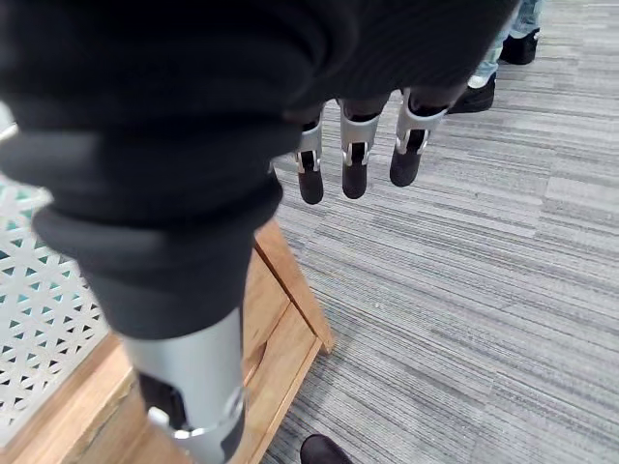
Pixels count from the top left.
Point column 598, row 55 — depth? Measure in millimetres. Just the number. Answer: 1015
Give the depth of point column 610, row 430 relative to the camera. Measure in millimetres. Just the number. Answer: 473
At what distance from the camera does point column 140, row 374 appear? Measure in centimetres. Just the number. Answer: 7.2
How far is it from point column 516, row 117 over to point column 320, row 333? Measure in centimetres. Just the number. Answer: 92.2
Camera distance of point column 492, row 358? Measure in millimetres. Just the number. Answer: 581
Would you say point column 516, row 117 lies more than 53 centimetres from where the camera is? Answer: Yes.
